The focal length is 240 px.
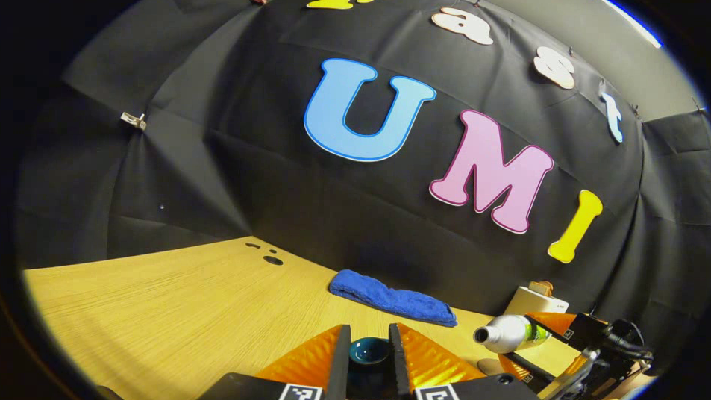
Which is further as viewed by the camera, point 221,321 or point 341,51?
point 341,51

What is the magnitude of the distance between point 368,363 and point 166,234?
0.75 meters

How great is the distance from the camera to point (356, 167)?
24.94 inches

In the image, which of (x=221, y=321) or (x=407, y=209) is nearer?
(x=221, y=321)

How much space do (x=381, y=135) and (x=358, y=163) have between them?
109mm

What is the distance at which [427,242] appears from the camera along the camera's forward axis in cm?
62.1

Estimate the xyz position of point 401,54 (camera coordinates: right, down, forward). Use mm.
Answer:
(137, -549, 638)

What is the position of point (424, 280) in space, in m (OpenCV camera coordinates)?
(0.199, 0.261, 0.631)

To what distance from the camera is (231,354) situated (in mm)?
186

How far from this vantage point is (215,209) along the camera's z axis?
638 millimetres

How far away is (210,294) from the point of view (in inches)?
11.68

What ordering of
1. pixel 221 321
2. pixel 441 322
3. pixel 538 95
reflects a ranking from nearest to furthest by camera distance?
pixel 221 321 → pixel 441 322 → pixel 538 95

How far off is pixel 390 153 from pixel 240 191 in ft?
1.48

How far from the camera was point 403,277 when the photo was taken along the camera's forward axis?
63.7 centimetres

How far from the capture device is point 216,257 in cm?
45.4

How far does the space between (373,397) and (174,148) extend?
29.96 inches

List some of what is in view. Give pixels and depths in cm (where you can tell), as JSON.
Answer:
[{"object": "dark teal teacup lid", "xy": [371, 355], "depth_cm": 10.2}, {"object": "bottle", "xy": [506, 333]}, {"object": "wooden table", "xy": [192, 310], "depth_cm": 23.3}, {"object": "folded blue towel", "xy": [392, 299], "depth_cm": 53.5}, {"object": "small white box", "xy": [533, 300], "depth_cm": 50.0}]

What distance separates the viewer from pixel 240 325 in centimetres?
25.3
